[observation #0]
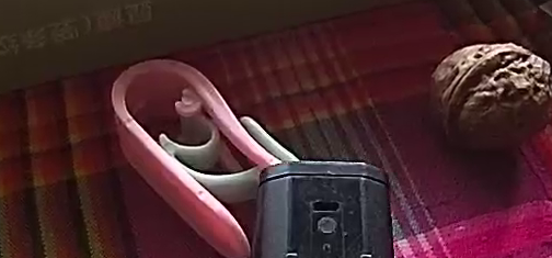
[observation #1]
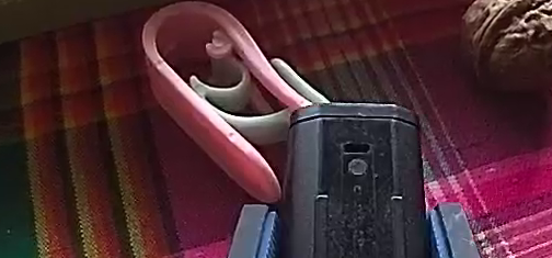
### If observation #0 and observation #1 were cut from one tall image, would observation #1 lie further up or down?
Down

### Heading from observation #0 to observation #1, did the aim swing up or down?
Down

